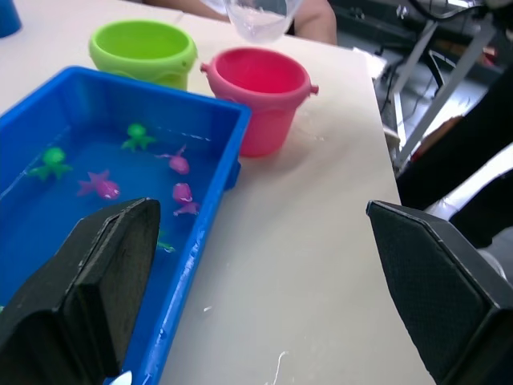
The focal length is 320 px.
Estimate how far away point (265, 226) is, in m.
0.319
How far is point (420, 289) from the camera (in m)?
0.073
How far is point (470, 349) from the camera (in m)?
0.060
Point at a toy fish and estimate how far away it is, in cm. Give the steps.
Location: (182, 194)
Edges: (182, 183), (182, 204)
Span in the image = 204 − 183 = 21 px
Actual span ≈ 2.1 cm
Depth = focal length × actual span / span in the image = 320 × 2.1 / 21 = 32.0 cm
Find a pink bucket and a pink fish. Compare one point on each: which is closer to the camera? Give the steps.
Pink bucket: pixel (262, 79), depth ≈ 41.1 cm
Pink fish: pixel (107, 190), depth ≈ 28.9 cm
Compare the depths: 28.9 < 41.1
Closer: pink fish
